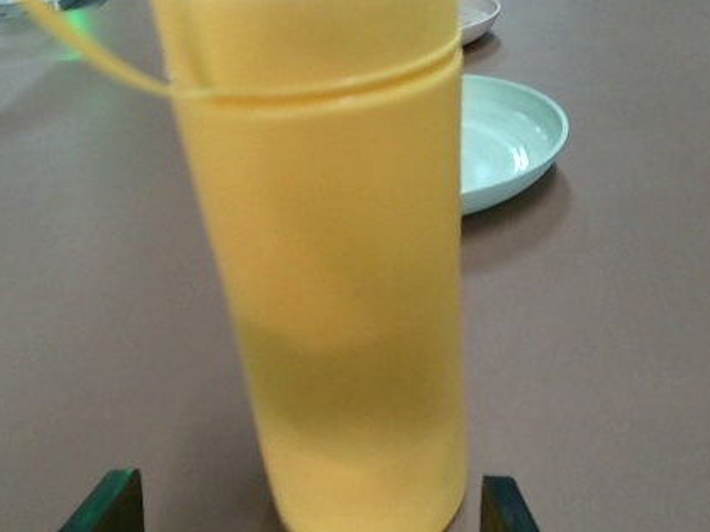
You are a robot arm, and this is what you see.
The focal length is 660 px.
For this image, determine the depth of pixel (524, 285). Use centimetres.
approx. 30.0 centimetres
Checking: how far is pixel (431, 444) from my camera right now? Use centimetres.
approx. 17.5 centimetres
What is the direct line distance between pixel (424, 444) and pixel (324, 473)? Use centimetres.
approx. 2.7 centimetres
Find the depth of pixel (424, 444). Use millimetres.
approx. 173 millimetres
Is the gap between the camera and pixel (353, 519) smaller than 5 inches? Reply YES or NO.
NO
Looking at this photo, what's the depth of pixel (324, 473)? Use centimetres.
approx. 17.1 centimetres
